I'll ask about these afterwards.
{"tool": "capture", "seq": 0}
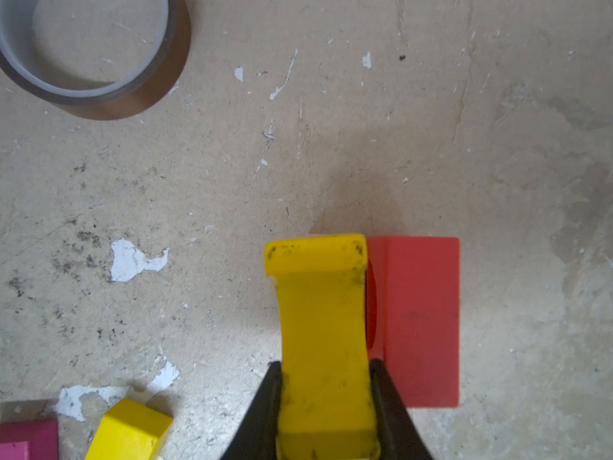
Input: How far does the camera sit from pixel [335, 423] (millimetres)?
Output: 72
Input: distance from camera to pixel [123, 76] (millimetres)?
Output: 147
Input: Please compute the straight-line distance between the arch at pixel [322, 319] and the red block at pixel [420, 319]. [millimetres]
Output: 38
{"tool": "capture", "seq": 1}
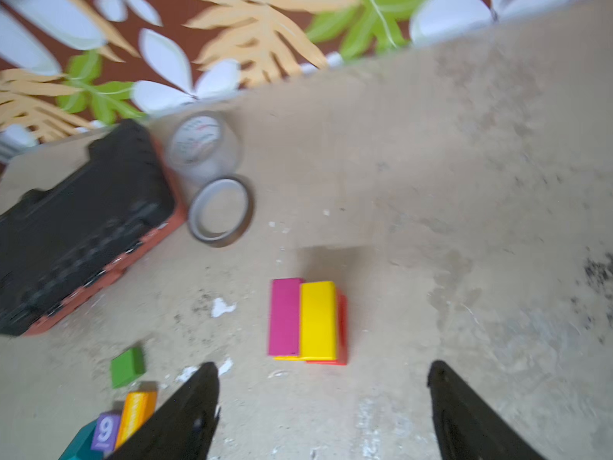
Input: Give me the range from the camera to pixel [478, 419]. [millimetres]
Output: 64
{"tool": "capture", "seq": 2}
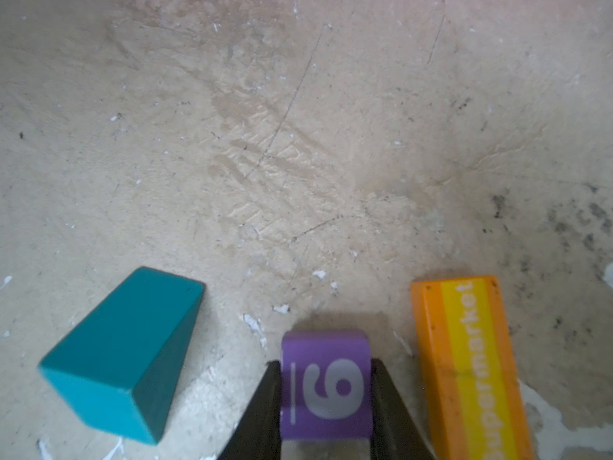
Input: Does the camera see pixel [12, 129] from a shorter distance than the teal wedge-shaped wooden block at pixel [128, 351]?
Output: No
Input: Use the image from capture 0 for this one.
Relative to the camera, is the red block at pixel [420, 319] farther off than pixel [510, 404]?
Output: No
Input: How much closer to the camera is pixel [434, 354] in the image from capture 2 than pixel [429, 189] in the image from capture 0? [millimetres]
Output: 54
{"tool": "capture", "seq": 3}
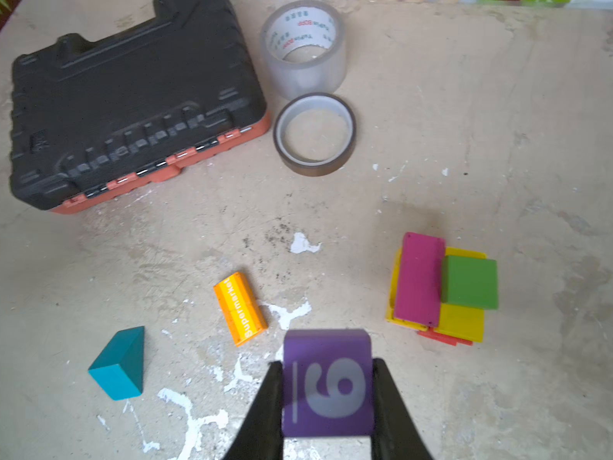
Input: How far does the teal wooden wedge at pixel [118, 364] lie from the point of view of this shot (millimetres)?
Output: 236
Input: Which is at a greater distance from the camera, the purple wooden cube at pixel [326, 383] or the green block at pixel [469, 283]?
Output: green block
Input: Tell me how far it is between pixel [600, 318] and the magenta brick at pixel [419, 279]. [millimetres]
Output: 172
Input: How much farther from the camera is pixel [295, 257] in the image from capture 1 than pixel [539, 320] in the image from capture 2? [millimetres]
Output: 211
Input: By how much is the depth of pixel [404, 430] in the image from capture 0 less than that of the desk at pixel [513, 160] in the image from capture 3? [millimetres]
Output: 193
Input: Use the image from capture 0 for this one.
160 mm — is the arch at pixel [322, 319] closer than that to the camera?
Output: Yes
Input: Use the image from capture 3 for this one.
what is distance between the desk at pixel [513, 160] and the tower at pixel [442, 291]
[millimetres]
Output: 177
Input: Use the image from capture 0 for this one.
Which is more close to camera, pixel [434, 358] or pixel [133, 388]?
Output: pixel [434, 358]
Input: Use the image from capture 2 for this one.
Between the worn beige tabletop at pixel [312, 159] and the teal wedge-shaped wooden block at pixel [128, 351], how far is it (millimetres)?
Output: 92
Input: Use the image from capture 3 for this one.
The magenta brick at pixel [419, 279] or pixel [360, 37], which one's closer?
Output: magenta brick at pixel [419, 279]
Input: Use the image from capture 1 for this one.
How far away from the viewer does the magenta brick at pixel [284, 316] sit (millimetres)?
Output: 228
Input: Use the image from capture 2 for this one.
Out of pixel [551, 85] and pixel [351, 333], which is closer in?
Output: pixel [351, 333]
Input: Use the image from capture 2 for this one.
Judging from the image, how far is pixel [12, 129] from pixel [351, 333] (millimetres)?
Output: 171
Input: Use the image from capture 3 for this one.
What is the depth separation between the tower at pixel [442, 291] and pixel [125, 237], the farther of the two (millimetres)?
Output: 127
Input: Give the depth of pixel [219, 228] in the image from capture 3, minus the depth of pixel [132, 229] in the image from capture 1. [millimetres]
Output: -46
